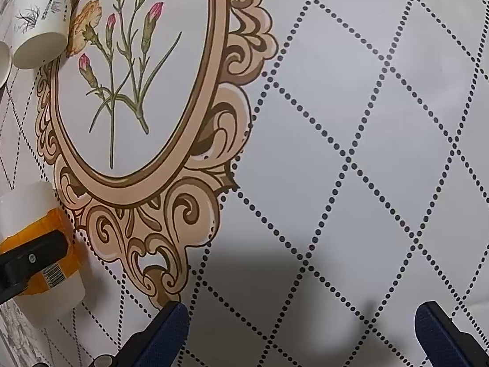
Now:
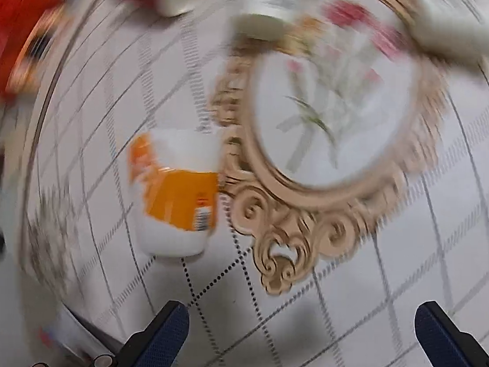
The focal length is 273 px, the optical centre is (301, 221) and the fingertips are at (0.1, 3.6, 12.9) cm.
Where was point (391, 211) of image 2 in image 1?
[240, 141]
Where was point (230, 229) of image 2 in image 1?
[100, 261]
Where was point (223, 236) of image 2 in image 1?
[100, 271]
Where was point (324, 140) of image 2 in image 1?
[130, 112]
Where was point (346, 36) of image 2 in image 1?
out of view
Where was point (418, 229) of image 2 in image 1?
[291, 139]
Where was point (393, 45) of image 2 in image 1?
out of view
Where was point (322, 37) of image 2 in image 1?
[101, 12]
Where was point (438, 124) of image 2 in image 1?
[257, 0]
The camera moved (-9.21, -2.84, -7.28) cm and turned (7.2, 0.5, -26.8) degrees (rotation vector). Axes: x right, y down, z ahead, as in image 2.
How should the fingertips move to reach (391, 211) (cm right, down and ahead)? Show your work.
Same point in image 1: (240, 141)
Lens distortion: small
With the camera's turn undone = (240, 141) rotated by (-7.2, -0.5, 26.8) degrees = (273, 157)
Parallax in x = 273 - 391 = -118 px
Pixels from centre = 273 - 301 = -28 px
Depth = (focal length * move right - pixels from centre * move ahead) / parallax = (273 * (-9.21) - (-28) * (-7.28)) / (-118) = (-2514.33 - 203.84) / (-118) = -2718.17 / (-118) = 23.0 cm
Right of the camera: about 7.9 cm
Down from the camera: about -0.9 cm
Offset = (right, down, depth) - fingertips = (7.9, -0.9, 23.0) - (0.1, 3.6, 12.9) = (7.8, -4.5, 10.1) cm
Would closing now pinch that exact spot? no
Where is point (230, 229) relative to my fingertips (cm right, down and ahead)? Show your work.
Same point in image 1: (100, 261)
Lens distortion: too large to triangulate
Estimated depth: about 23.3 cm
Right of the camera = (x - centre x) * depth / focal length = (230 - 301) * 23.3 / 273 = -6.1 cm
Down from the camera = (y - centre y) * depth / focal length = (229 - 221) * 23.3 / 273 = 0.7 cm
Offset = (right, down, depth) - fingertips = (-6.1, 0.7, 23.3) - (0.1, 3.6, 12.9) = (-6.2, -2.9, 10.4) cm
Would closing now pinch that exact spot? no
